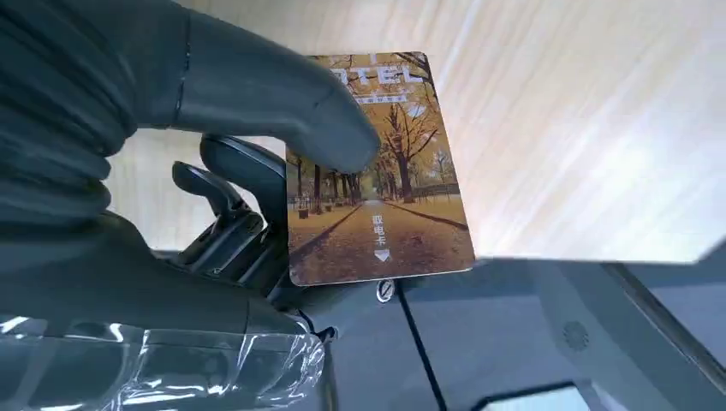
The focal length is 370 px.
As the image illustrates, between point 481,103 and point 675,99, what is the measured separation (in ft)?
0.469

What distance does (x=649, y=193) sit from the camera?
29.8 centimetres

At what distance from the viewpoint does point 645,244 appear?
1.146 ft

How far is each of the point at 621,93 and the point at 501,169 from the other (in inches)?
3.16

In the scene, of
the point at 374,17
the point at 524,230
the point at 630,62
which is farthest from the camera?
the point at 524,230

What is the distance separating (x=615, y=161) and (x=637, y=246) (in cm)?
14.4

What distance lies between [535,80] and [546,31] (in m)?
0.024

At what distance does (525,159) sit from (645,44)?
8.3cm

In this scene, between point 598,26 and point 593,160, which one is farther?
point 593,160

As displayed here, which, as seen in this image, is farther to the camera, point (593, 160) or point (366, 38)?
point (593, 160)

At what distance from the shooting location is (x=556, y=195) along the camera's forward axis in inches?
10.29

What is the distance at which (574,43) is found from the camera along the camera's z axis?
0.180 meters

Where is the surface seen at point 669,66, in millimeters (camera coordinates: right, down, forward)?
(175, -82, 210)

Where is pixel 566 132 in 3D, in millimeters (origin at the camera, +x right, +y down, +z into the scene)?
(122, -46, 221)

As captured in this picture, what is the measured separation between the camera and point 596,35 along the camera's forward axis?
18.1 centimetres

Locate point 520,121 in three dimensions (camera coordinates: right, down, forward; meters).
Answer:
(0.087, -0.048, 0.205)

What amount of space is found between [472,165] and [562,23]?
82 millimetres

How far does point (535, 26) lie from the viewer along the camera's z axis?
168 millimetres

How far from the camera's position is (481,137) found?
0.205 m

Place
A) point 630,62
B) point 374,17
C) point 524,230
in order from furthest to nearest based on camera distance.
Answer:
point 524,230 → point 630,62 → point 374,17

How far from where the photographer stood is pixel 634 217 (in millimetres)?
315

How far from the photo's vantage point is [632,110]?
22.5 cm
